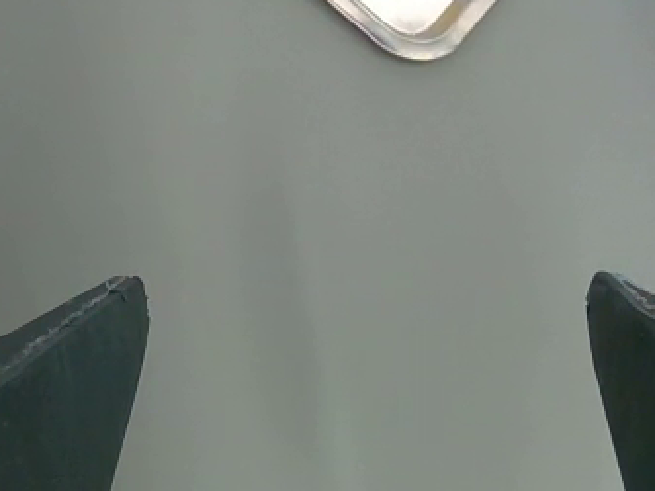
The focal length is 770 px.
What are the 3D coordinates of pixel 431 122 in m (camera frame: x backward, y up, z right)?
(-0.410, 0.067, 0.056)

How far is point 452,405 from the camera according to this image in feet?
1.252

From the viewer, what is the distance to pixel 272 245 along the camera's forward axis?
0.374m

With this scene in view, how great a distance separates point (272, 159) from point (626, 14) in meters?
0.251

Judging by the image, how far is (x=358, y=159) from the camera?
1.296 feet

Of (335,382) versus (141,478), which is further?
(335,382)

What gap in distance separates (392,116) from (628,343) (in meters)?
0.295

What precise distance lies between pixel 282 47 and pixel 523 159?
14.6 centimetres

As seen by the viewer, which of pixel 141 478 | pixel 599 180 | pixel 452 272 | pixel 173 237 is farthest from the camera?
pixel 599 180

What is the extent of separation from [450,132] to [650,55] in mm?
153

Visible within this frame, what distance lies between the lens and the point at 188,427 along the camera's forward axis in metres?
0.347

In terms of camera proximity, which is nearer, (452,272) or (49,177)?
(49,177)

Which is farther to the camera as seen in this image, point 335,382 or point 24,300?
point 335,382

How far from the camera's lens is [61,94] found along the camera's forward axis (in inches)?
14.23

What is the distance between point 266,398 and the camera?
35.9 cm

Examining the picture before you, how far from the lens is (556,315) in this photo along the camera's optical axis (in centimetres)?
40.7

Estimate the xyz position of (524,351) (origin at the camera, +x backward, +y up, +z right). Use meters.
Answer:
(-0.397, -0.055, 0.103)

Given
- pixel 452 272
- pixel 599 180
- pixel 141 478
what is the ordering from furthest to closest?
pixel 599 180 > pixel 452 272 > pixel 141 478

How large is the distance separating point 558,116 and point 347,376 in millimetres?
195

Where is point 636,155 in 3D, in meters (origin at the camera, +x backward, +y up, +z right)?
(-0.442, 0.053, 0.183)

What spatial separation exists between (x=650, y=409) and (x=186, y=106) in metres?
0.302

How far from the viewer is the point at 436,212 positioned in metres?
0.401

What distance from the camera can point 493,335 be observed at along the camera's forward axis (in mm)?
395
